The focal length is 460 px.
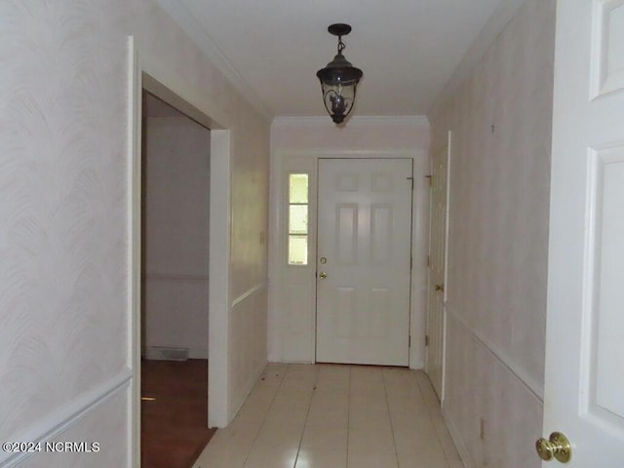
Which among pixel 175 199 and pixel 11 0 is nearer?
pixel 11 0

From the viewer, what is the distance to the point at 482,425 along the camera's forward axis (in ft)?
7.52

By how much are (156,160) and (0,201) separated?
3563mm

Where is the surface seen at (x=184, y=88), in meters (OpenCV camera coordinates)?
(-0.60, -0.69, 2.18)

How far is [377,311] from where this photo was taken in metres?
4.30

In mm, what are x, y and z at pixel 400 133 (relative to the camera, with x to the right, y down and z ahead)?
(810, -926, 4223)

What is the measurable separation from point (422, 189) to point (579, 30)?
3.25 metres

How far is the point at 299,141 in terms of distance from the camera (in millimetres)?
4301

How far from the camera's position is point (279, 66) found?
285 centimetres

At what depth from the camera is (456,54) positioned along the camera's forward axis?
2.57 metres

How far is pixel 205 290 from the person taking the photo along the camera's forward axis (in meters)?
4.52

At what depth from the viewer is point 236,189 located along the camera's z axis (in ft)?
10.3

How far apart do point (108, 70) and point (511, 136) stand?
5.21 ft

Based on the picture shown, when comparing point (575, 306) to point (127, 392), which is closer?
point (575, 306)

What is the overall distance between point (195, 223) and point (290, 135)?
1.26m

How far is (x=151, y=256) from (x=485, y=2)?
12.1 ft

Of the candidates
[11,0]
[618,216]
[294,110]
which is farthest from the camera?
[294,110]

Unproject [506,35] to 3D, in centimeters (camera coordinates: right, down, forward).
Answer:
(86, -88, 203)

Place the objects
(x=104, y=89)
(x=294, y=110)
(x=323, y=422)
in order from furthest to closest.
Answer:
(x=294, y=110) → (x=323, y=422) → (x=104, y=89)

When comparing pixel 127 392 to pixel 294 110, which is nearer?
pixel 127 392

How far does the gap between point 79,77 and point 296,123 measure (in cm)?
302

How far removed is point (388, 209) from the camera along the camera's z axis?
167 inches

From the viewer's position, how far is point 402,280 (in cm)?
427
